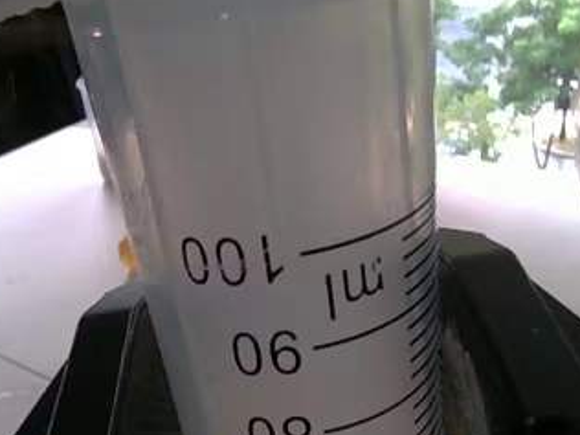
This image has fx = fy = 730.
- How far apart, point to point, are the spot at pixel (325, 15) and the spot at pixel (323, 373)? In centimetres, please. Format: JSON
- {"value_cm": 3.5}
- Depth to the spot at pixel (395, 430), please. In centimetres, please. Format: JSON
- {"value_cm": 8.0}
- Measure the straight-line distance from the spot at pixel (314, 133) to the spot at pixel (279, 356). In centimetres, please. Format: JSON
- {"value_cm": 2.3}
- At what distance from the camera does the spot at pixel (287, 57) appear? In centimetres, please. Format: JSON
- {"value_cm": 6.4}
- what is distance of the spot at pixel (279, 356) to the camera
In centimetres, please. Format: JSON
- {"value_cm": 7.2}
